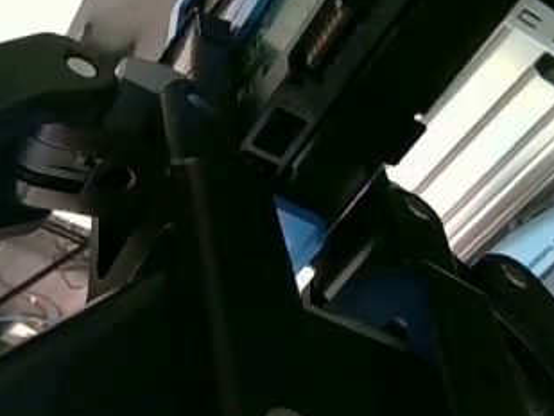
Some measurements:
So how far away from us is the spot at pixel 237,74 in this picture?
0.136 m
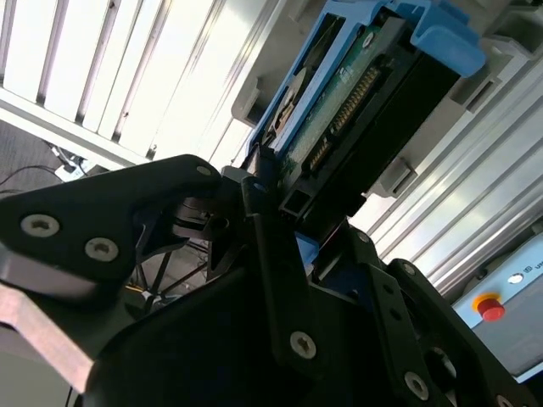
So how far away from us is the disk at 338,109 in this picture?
0.106 m
